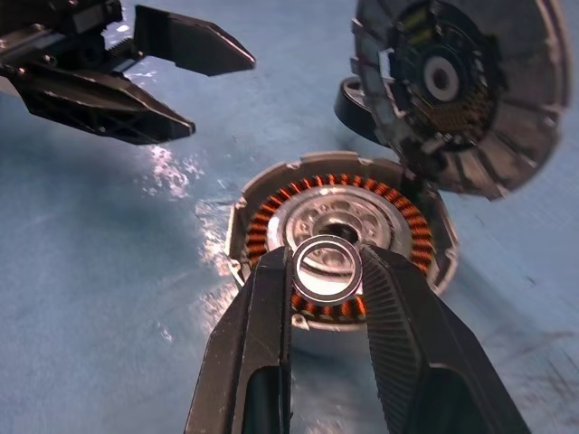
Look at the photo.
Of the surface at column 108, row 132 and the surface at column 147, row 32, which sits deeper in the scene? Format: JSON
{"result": "surface at column 147, row 32"}
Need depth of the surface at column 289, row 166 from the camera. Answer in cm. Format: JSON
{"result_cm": 17.8}
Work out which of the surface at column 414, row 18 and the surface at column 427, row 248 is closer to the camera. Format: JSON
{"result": "surface at column 414, row 18"}
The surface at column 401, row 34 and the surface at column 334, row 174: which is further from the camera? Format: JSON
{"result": "surface at column 334, row 174"}
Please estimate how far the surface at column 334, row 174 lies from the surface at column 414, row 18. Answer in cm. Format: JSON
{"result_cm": 7.8}
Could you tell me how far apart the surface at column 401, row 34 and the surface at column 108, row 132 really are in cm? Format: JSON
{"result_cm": 12.9}
